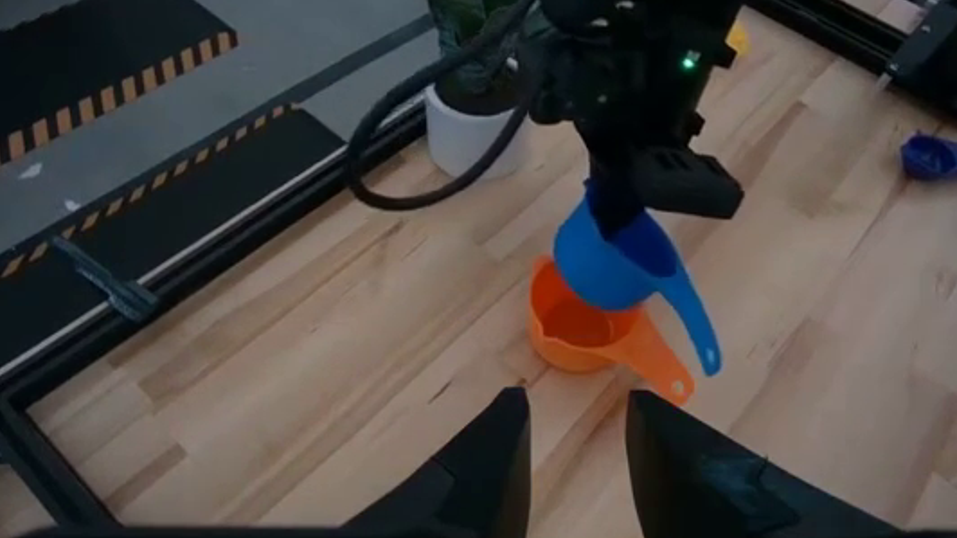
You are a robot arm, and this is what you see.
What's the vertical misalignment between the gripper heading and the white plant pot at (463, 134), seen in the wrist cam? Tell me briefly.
Moving 34 millimetres up aligns it.
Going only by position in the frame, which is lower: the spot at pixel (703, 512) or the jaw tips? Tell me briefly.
In the frame, the spot at pixel (703, 512) appears lower than the jaw tips.
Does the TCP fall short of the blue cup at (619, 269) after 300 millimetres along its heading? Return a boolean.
false
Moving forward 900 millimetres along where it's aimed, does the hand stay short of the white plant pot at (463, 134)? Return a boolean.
false
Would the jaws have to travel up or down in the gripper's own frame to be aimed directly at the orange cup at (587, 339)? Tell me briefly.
It's down in the gripper's frame.
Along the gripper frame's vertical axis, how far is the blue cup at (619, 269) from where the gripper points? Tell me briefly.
It's 36 millimetres down.
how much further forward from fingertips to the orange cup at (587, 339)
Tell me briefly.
Around 305 millimetres forward.
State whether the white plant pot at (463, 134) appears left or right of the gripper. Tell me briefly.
Left for the white plant pot at (463, 134).
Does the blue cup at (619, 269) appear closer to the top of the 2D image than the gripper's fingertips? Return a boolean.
True.
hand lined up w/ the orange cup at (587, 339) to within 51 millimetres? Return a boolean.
false
